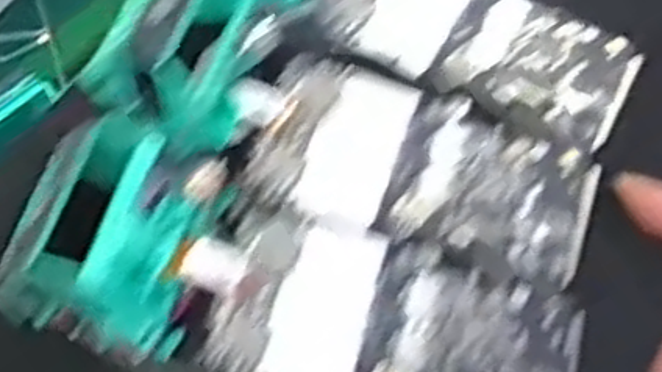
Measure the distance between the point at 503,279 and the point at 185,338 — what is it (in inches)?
4.78

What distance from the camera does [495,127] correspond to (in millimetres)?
420

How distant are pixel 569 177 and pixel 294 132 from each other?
11.1cm

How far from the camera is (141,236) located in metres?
0.346

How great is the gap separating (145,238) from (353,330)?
0.081m

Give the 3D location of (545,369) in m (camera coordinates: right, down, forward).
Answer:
(0.078, 0.067, 0.373)

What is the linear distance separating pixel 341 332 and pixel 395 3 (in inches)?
6.50

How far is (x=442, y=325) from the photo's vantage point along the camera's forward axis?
375 mm

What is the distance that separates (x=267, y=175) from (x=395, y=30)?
0.099m

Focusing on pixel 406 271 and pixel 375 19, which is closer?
pixel 406 271

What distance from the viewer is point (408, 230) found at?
38.9cm

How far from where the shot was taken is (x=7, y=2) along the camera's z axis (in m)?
0.554

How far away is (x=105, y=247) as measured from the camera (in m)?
0.333

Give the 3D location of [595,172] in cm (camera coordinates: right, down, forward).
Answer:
(10.5, -0.5, 41.8)

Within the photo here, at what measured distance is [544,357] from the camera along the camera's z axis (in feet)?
1.231

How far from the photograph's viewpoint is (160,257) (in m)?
0.352

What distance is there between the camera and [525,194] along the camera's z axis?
16.04 inches

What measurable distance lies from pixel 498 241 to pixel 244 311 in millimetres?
104

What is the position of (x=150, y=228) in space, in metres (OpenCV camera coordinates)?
(-0.061, 0.015, 0.350)
